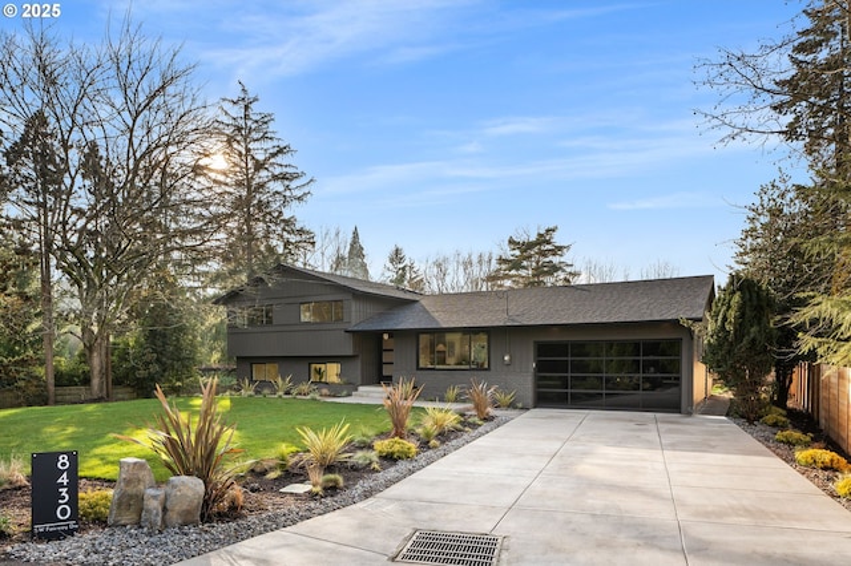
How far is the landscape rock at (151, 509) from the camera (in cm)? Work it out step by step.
Edge pixels: (155, 487), (151, 530)
True size ~ 40.6 cm
Apparent size = sqrt((155 - 151)**2 + (530 - 487)**2) = 43 px
Focal length ~ 550 px
Depth = focal length * true size / apparent size = 550 * 40.6 / 43 = 519.3 cm
